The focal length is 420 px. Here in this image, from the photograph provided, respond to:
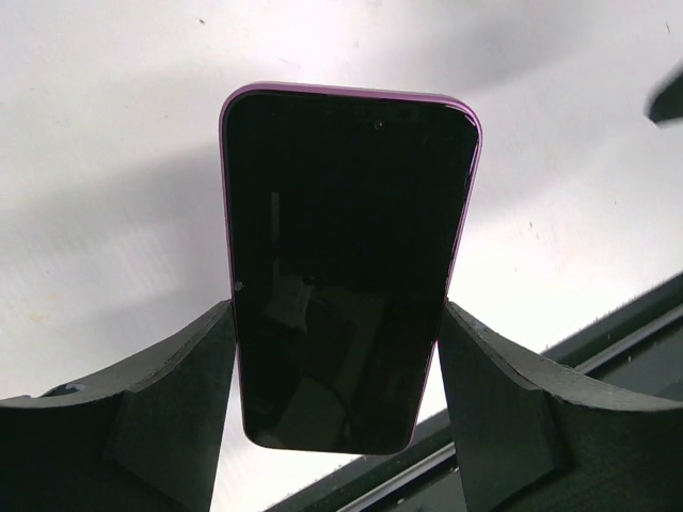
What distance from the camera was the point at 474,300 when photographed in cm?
25.1

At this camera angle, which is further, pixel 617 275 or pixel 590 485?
pixel 617 275

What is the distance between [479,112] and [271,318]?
0.18 metres

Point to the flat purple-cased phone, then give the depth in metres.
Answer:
[348, 267], 0.133 metres

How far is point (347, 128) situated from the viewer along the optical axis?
0.365 ft

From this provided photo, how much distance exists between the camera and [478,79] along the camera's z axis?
238 mm

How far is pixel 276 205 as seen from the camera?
0.402ft

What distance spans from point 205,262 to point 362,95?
123mm

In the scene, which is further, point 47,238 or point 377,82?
point 377,82

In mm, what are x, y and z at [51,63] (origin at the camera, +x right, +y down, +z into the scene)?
(-121, -83, 172)

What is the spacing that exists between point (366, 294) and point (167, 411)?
7.1 cm

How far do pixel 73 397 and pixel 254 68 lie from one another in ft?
0.57

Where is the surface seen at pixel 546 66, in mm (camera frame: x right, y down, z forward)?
(124, -119, 252)

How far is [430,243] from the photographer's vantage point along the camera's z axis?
12.9 centimetres

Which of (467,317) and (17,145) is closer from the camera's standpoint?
(467,317)

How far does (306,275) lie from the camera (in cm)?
13.4

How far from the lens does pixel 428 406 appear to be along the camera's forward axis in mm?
248

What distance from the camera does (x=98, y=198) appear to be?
18.2 centimetres
